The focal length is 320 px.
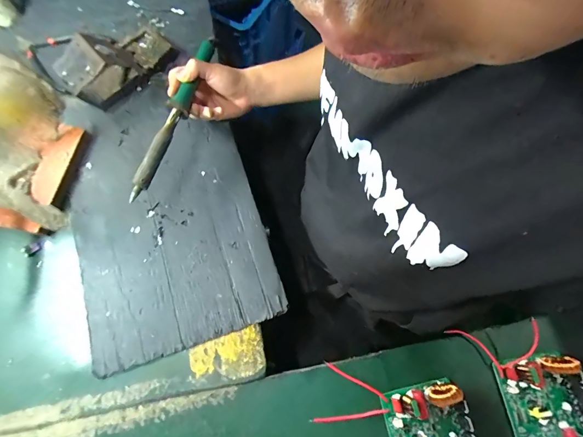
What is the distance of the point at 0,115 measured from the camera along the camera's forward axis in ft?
1.311

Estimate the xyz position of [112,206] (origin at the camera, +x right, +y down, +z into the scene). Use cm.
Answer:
(-26.7, -1.8, 47.4)

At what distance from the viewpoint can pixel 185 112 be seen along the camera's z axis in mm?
434

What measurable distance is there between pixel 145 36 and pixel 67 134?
20.7 centimetres

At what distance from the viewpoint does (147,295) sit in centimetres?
43.3

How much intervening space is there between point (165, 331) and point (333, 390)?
0.236m

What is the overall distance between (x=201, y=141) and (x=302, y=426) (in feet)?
1.391

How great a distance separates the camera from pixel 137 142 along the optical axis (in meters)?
0.513

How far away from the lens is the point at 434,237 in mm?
223

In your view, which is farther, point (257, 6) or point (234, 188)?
point (257, 6)

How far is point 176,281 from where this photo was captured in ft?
1.440

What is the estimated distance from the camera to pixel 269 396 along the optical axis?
16.05 inches

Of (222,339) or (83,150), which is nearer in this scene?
(222,339)

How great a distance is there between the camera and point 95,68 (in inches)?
17.35

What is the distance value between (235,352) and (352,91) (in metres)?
0.342

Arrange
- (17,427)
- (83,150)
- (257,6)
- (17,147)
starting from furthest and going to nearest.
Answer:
(257,6)
(83,150)
(17,147)
(17,427)

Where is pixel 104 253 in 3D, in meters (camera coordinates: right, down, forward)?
(-0.260, 0.048, 0.441)

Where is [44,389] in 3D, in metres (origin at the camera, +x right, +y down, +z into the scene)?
(-0.309, 0.213, 0.396)

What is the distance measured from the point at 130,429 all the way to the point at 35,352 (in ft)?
0.523

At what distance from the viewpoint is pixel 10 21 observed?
0.490 m

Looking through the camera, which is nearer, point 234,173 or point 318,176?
point 318,176

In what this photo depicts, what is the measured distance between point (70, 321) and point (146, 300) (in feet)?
0.339

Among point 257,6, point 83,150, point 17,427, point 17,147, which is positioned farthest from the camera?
point 257,6
